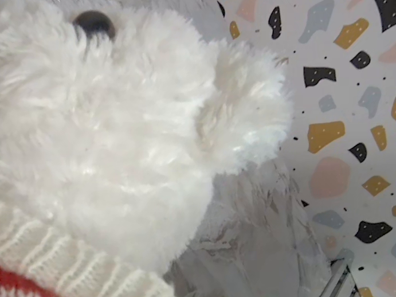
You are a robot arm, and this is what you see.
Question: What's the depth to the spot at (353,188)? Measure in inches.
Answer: About 27.3 inches from the camera.

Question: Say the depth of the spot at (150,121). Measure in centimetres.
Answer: The depth is 13.0 centimetres.

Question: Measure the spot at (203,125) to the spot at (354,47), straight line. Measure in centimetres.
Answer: About 58.7 centimetres apart.

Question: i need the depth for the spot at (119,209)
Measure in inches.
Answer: The depth is 4.6 inches.

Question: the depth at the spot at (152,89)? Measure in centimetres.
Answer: The spot at (152,89) sits about 13.3 centimetres away.

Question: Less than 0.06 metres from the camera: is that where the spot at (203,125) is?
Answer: No.

